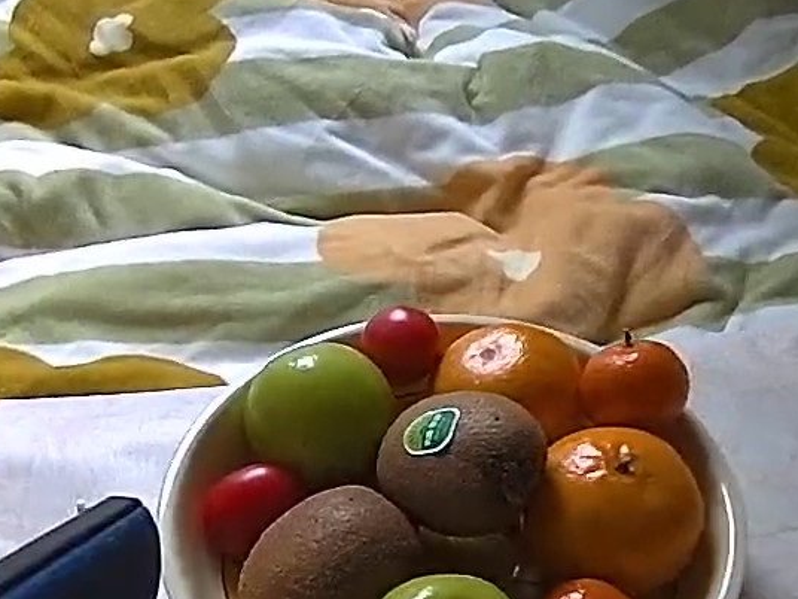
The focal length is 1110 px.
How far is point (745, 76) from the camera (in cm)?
108.5
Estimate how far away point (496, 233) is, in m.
0.865
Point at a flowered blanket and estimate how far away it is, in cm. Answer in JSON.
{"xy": [85, 145], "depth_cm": 91.2}
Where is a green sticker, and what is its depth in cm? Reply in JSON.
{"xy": [432, 432], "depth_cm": 35.4}
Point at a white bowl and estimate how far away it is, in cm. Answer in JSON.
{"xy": [725, 569], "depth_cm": 35.1}
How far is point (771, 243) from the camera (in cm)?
85.9
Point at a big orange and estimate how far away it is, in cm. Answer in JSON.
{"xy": [624, 510], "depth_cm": 34.9}
